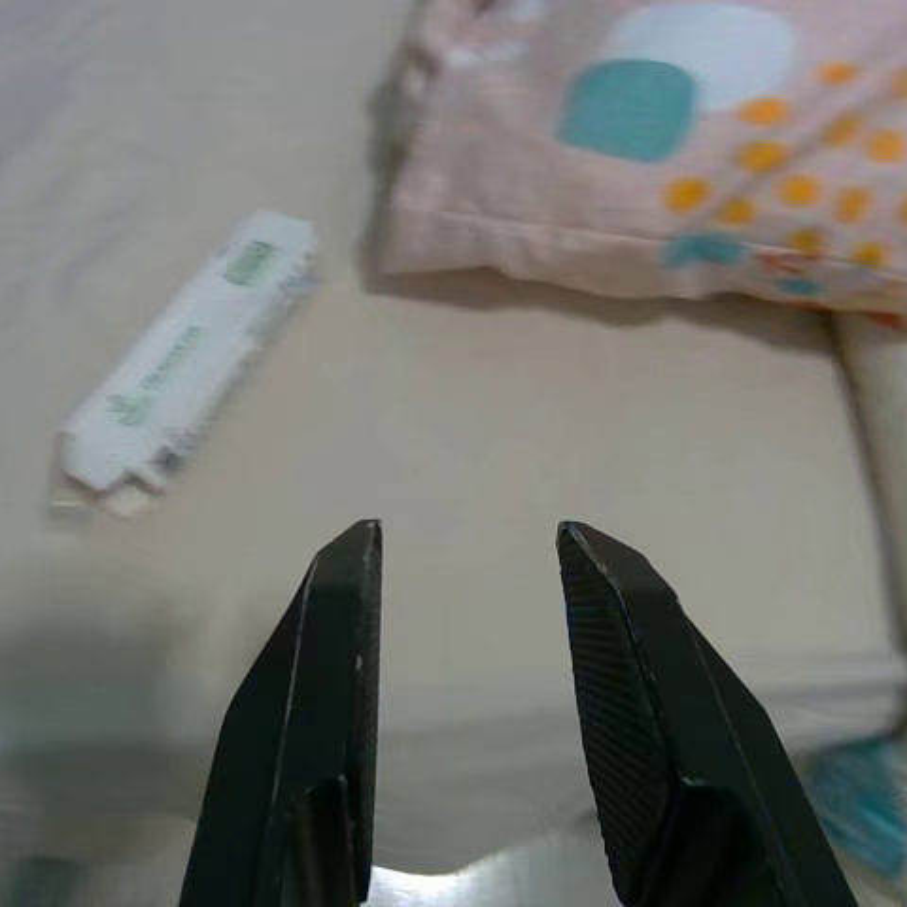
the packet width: 4.6 centimetres
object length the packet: 16.8 centimetres
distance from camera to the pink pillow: 30.9 centimetres
